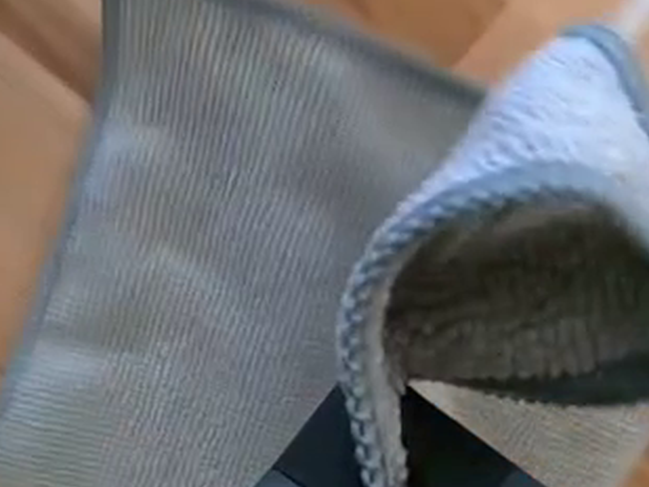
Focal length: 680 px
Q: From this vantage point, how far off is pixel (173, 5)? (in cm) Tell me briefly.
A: 18.5 centimeters.
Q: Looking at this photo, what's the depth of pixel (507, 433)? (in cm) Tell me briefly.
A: Close to 18.6 centimeters.
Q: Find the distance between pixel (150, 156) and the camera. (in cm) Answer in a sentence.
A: I'd say 18.7 centimeters.
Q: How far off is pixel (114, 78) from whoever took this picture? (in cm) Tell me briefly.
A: About 18.6 centimeters from the camera.
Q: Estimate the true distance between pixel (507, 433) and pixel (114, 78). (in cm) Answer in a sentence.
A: My estimate is 14.4 centimeters.
